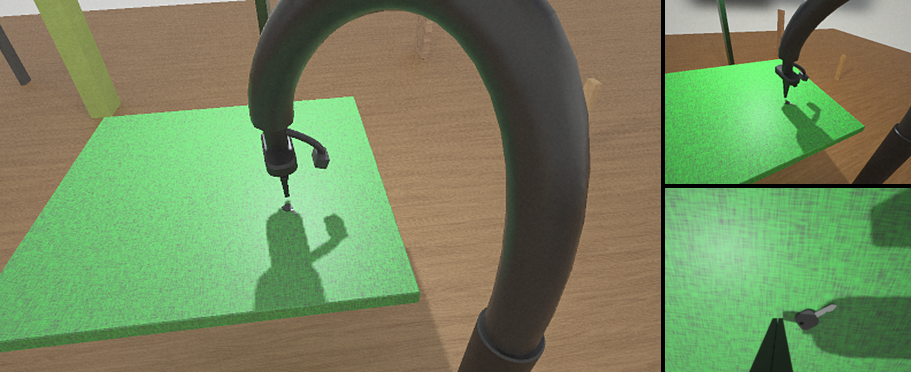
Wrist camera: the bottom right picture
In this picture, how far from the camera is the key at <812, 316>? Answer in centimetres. 10.4 centimetres.
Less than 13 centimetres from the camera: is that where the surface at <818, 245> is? Yes.
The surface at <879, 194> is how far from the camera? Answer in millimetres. 73 millimetres.
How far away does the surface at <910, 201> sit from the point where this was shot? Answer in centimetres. 7.4 centimetres.
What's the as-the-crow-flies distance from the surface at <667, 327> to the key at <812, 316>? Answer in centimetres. 15.2 centimetres.
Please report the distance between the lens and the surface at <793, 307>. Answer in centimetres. 10.5 centimetres.
